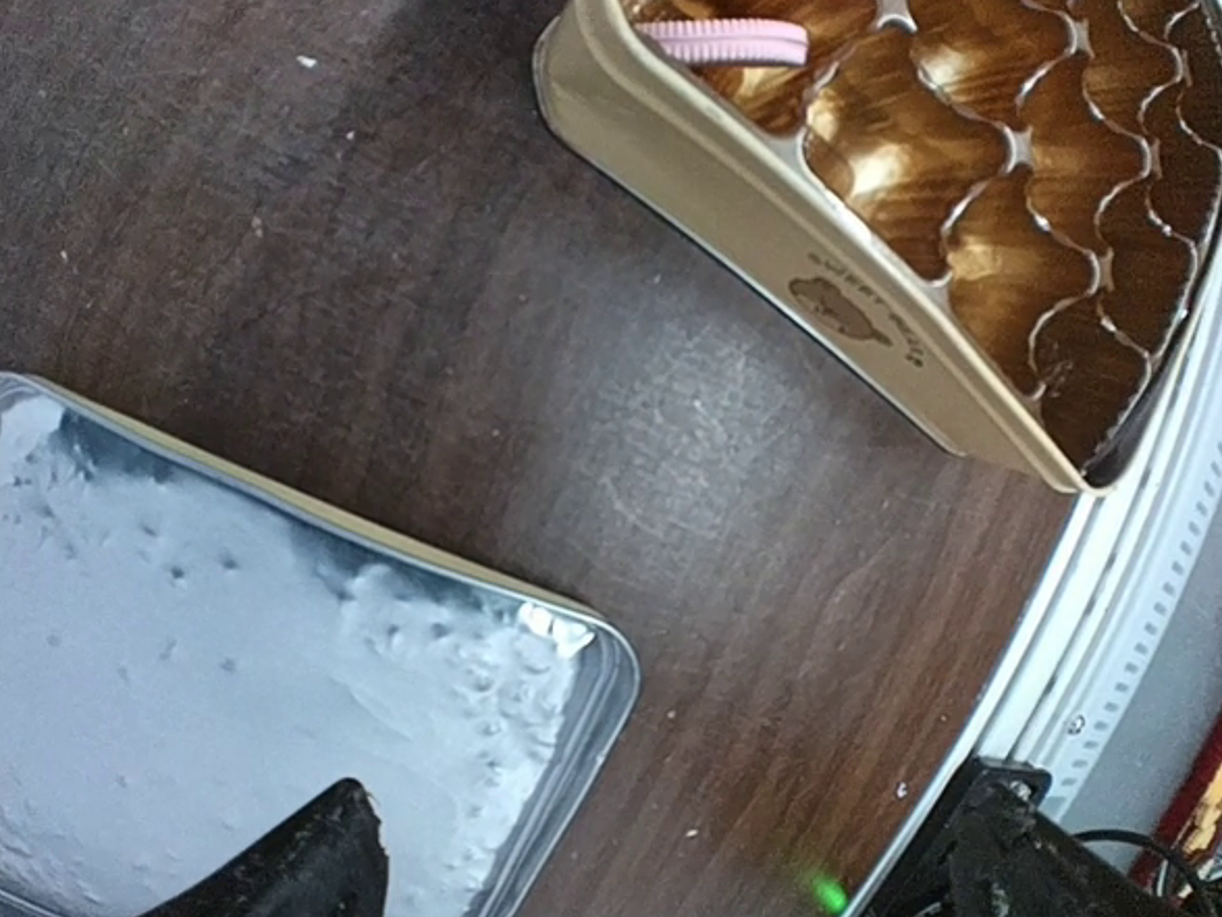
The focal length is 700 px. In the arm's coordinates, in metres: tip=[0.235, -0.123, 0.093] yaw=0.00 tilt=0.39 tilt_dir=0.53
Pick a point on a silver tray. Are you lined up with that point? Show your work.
Silver tray: at (208, 645)
Spot straight below the gripper: (558, 614)
Gap right in the image: about -0.090 m
Gap up in the image: about -0.002 m
Image right, in the arm's axes = (cos(yaw), sin(yaw)) = (cos(0.00), sin(0.00)) = (1.000, 0.000)
Image up, in the arm's axes = (-sin(yaw), cos(yaw)) = (0.000, 1.000)
Move = gap right * image right + gap up * image up = -0.090 * (1.000, 0.000) + (-0.002) * (0.000, 1.000) = (-0.090, -0.002) m
Goal = tip + move = (0.235, -0.123) + (-0.090, -0.002) = (0.145, -0.125) m
Length of the move = sqrt((-0.090)^2 + (-0.002)^2) = 0.090 m
Lined up (within 0.02 m)? 0.090 >= 0.02, so no
